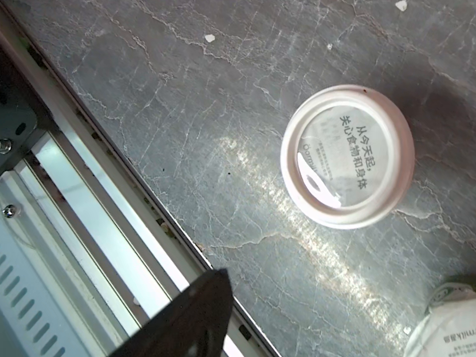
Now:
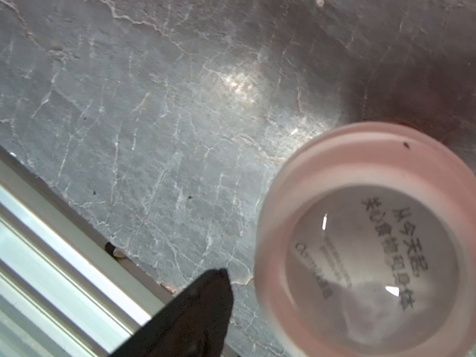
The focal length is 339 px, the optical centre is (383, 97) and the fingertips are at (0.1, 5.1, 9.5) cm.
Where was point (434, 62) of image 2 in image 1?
[396, 82]
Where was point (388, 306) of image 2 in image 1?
[351, 186]
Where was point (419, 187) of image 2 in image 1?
[372, 108]
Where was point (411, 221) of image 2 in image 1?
[367, 135]
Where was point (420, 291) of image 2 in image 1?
[370, 178]
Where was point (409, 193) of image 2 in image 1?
[366, 111]
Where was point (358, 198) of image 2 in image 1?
[338, 115]
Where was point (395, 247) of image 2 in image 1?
[358, 152]
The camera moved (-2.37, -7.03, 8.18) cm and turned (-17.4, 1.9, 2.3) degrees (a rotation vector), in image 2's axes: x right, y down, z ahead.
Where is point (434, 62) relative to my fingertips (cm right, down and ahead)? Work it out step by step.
Match in image 1: (396, 82)
Lens distortion: small
Without the rotation = (396, 82) rotated by (17.4, -1.9, -2.3) degrees = (382, -26)
Disparity in y = -26 - 62 = -88 px
Pixels from centre = -26 - 97 = -123 px
Depth = (focal length * move down - pixels from centre * move ahead) / disparity = (339 * (-7.03) - (-123) * 8.18) / (-88) = (-2383.17 - (-1006.14)) / (-88) = -1377.03 / (-88) = 15.6 cm
Right of the camera = (x - centre x) * depth / focal length = (434 - 383) * 15.6 / 339 = 2.3 cm
Down from the camera = (y - centre y) * depth / focal length = (62 - 97) * 15.6 / 339 = -1.6 cm
Offset = (right, down, depth) - fingertips = (2.3, -1.6, 15.6) - (0.1, 5.1, 9.5) = (2.2, -6.7, 6.1) cm
Between the fingers? no
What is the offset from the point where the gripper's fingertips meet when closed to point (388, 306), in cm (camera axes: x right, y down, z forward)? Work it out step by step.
Match in image 1: (351, 186)
Lens distortion: small
Without the rotation = (351, 186) rotated by (17.4, -1.9, -2.3) degrees = (342, 83)
Disparity in y = 83 - 306 = -223 px
Pixels from centre = 83 - 97 = -14 px
Depth = (focal length * move down - pixels from centre * move ahead) / disparity = (339 * (-7.03) - (-14) * 8.18) / (-223) = (-2383.17 - (-114.52)) / (-223) = -2268.65 / (-223) = 10.2 cm
Right of the camera ≈ 0.1 cm
Down from the camera ≈ 5.9 cm
Offset = (right, down, depth) - fingertips = (0.1, 5.9, 10.2) - (0.1, 5.1, 9.5) = (0.0, 0.8, 0.7) cm
Between the fingers? yes
